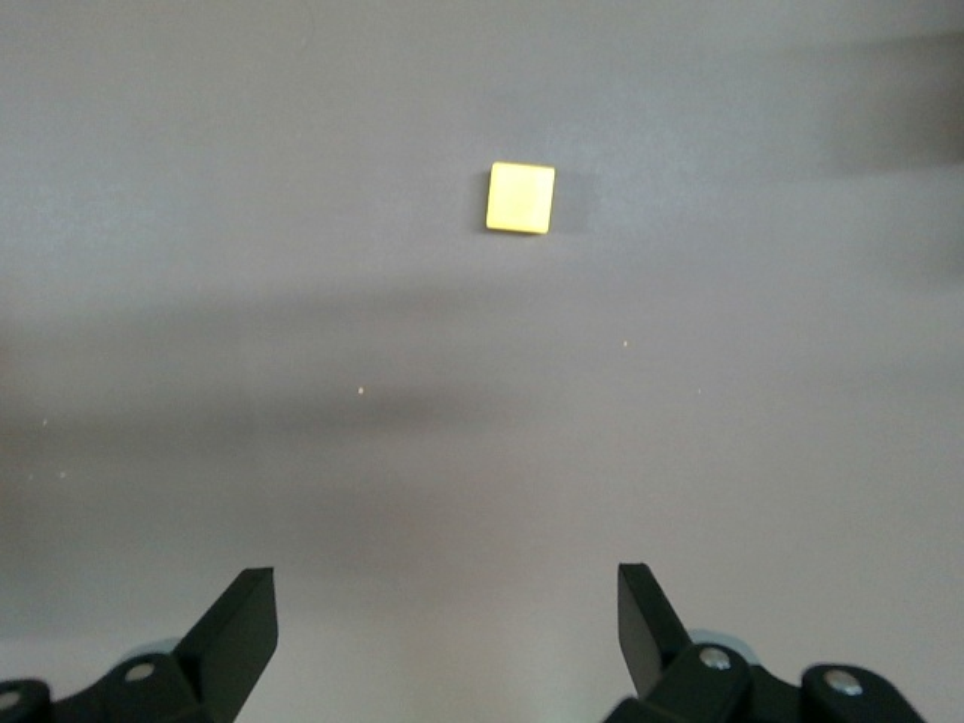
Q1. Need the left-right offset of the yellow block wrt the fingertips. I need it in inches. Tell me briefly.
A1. 1.6 inches right.

